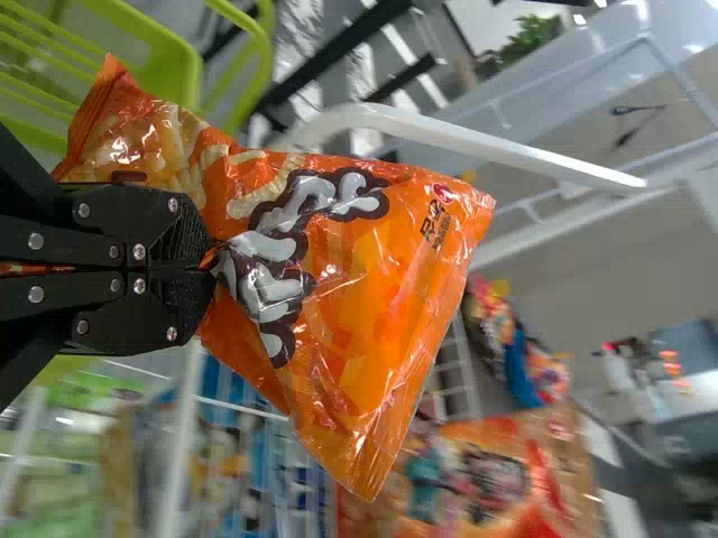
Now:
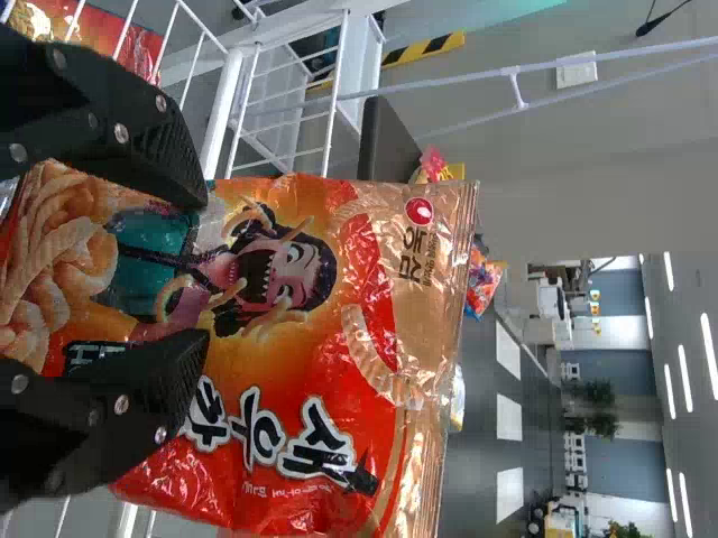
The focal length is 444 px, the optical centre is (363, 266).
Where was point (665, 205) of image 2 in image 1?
[697, 273]
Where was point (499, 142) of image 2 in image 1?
[529, 255]
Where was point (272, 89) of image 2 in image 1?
hidden
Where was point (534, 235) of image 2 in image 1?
[585, 324]
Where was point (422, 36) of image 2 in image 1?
hidden
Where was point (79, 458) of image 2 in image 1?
on the gripper
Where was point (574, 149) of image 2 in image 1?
[597, 247]
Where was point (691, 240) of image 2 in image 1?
out of view
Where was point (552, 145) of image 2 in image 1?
[576, 248]
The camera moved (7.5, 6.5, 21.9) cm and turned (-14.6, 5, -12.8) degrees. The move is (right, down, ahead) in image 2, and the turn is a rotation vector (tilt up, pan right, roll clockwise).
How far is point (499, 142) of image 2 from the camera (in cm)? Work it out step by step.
Same point in image 1: (529, 255)
Lens distortion: small
With the camera's turn undone = (529, 255) rotated by (14.6, -5, 12.8) degrees = (501, 175)
Disparity in y = 175 − 142 = 33 px
Pixels from centre = 175 − 266 = -91 px
Depth = (focal length × move down − pixels from centre × move ahead) ÷ disparity = (444 × 6.5 − (-91) × 21.9) ÷ 33 = (2886 − (-1992.9)) ÷ 33 = 4878.9 ÷ 33 = 147.8 cm
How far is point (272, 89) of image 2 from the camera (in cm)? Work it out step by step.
Same point in image 1: hidden, so can't triangulate
Depth by eye ≈ 176.0 cm
